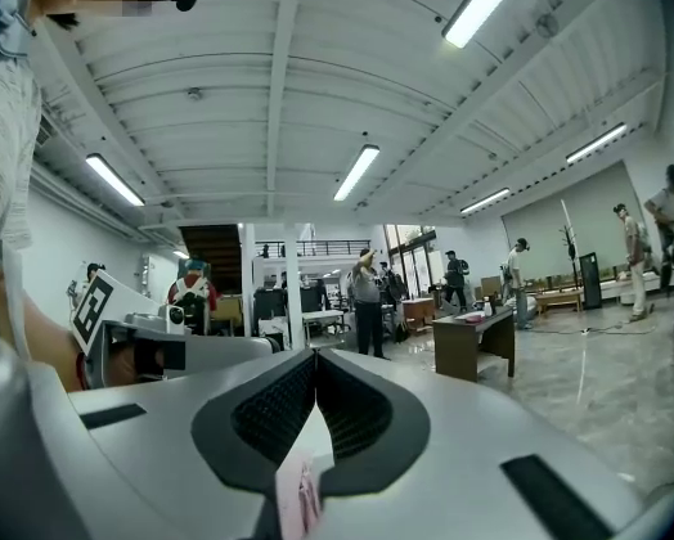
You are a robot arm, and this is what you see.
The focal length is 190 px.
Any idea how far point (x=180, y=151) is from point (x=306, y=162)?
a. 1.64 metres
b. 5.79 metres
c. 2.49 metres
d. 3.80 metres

a

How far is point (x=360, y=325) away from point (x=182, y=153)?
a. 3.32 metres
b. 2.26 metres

a

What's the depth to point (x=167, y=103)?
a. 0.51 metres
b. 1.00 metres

b

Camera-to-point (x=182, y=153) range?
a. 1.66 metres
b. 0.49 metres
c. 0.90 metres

a

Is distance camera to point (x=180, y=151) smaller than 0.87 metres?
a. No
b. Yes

a

